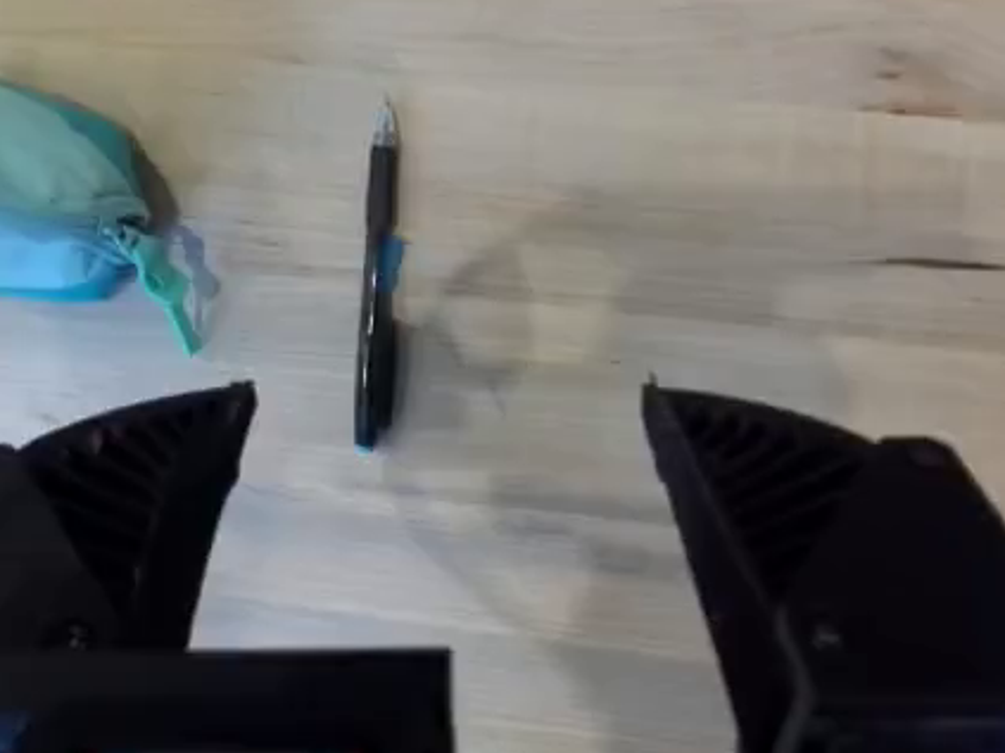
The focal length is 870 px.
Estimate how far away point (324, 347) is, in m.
0.378
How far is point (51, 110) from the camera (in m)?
0.348
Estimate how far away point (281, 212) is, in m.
0.376
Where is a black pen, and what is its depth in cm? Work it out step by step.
Position in the image: (378, 281)
Edges: (374, 448), (387, 101)
Size in pixels = √((387 − 374)² + (448 − 101)²) = 347 px
Actual size ≈ 14.7 cm
Distance = focal length × actual size ÷ size in pixels = 870 × 14.7 ÷ 347 = 36.9 cm
